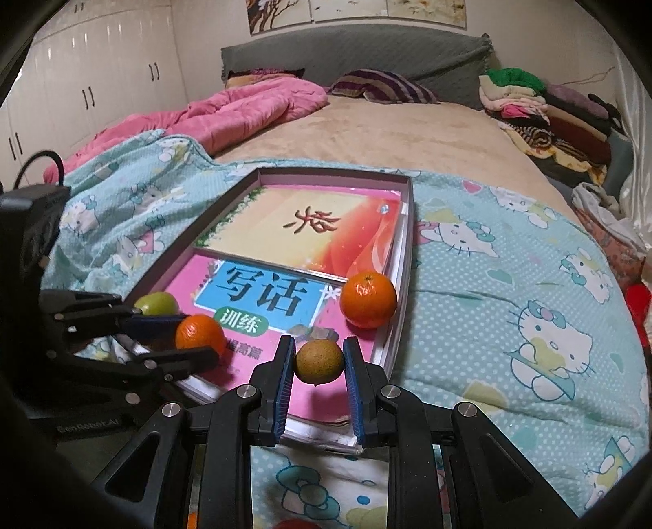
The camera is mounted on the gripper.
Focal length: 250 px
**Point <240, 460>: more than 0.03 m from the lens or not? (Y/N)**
Y.

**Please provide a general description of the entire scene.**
The photograph shows a bedroom in which a bed is covered with a light blue cartoon-patterned spread, with a pink quilt, pillows and a stack of folded textiles further back. A tray containing colourful printed items and round orange fruit rests on the bed. A black gripper is positioned in the foreground, and white cabinets stand along the left wall.

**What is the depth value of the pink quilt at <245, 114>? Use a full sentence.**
The pink quilt at <245, 114> has a depth from the camera of 0.622 m.

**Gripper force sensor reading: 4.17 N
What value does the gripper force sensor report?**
The gripper force sensor reports 4.17 N.

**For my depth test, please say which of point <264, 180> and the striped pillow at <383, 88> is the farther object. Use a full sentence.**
Measured from the camera, the farther of point <264, 180> and the striped pillow at <383, 88> is the striped pillow at <383, 88>.

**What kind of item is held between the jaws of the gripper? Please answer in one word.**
Fruit

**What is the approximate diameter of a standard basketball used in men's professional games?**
A standard men's professional basketball is approximately 24 centimetres in diameter.

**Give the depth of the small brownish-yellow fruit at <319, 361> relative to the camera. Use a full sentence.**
The range from the camera to the small brownish-yellow fruit at <319, 361> is 0.107 m.

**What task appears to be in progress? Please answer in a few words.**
Moving small round items with a gripper.

